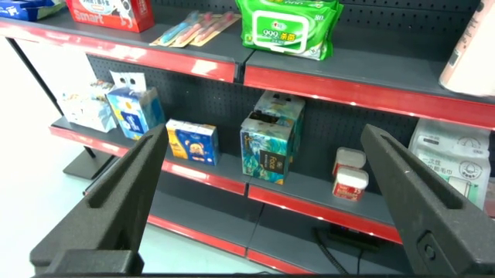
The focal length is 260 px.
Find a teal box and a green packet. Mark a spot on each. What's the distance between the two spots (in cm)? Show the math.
Teal box: at (136, 106), depth ≈ 78.9 cm
Green packet: at (288, 26), depth ≈ 49.2 cm
Difference in the image plane ≈ 43.9 cm
Depth difference = 78.9 - 49.2 = 29.7 cm
Straight-line distance = sqrt(difference in the image plane^2 + depth difference^2) = sqrt(43.9^2 + 29.7^2) = 53.0 cm
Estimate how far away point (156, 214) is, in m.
1.084
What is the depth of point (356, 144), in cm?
87.0
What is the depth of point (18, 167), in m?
1.446
